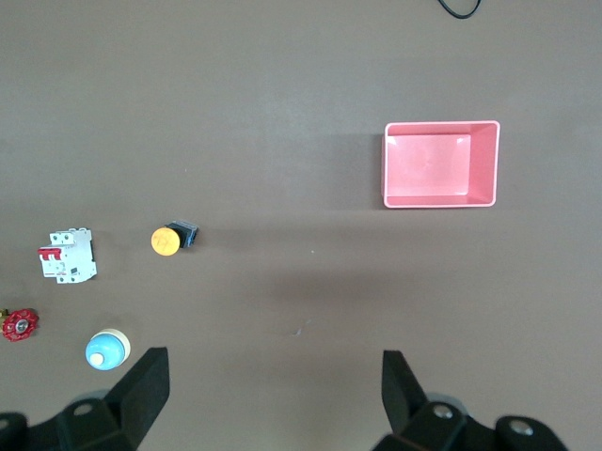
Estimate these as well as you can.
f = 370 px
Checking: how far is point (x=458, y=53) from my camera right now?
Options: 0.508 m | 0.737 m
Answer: 0.508 m
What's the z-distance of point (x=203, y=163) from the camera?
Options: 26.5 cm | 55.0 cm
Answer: 55.0 cm
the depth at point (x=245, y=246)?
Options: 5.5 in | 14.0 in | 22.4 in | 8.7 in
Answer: 22.4 in
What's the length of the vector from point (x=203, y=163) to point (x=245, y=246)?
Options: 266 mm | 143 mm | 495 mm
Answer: 143 mm
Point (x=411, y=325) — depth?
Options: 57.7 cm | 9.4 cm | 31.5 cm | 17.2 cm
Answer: 57.7 cm
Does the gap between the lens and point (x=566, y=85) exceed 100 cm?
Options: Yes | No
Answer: No
